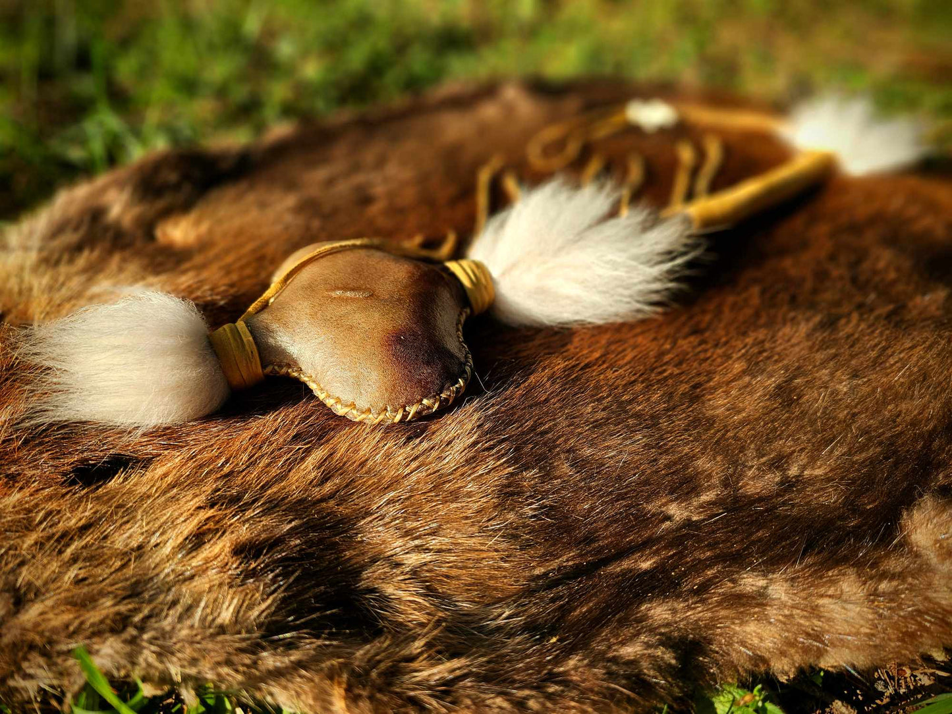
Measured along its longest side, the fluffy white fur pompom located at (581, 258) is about 4.1 inches.
